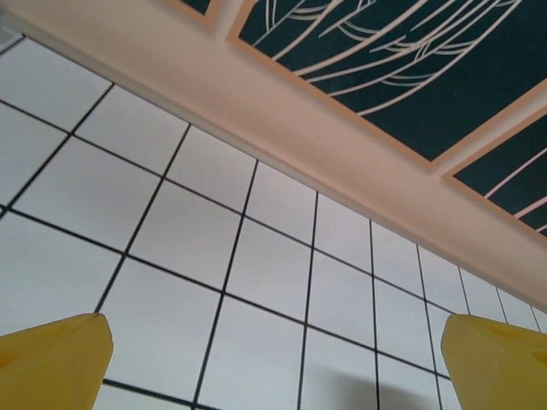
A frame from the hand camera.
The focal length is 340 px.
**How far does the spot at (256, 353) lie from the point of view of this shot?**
32.1 cm

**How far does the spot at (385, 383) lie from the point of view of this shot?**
37.9 cm

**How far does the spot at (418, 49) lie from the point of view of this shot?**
36.4 cm

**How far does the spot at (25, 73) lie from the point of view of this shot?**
35.1 cm

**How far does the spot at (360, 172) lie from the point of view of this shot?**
50.0 cm

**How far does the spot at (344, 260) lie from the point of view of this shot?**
44.8 cm

